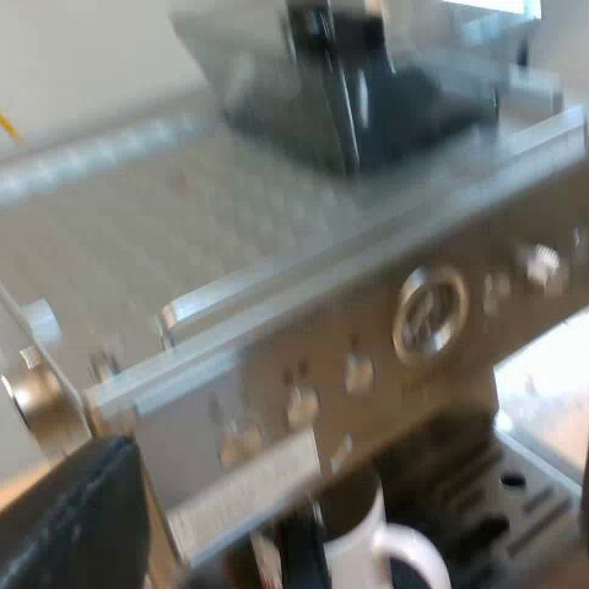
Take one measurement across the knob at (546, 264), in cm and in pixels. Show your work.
True size ≈ 2.0 cm
Edge pixels: (530, 281), (558, 253)
Size in pixels = sqrt((558 - 530)^2 + (281 - 253)^2) = 40 px
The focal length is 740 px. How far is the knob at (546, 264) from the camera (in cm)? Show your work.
Distance = focal length * true size / size in pixels = 740 * 2.0 / 40 = 37.0 cm
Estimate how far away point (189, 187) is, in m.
0.377
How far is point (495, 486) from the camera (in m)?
0.545
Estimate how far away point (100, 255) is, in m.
0.328
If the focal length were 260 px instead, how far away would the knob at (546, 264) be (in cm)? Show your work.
Distance = focal length * true size / size in pixels = 260 * 2.0 / 40 = 13.0 cm
